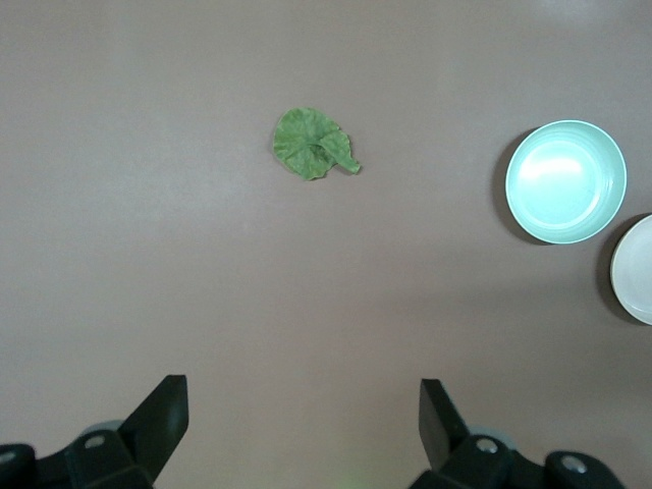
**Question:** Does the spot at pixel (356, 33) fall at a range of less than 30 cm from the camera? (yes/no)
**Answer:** No

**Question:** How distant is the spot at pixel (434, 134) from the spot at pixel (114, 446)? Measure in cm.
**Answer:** 64.0

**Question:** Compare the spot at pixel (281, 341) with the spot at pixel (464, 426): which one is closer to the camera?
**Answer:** spot at pixel (464, 426)

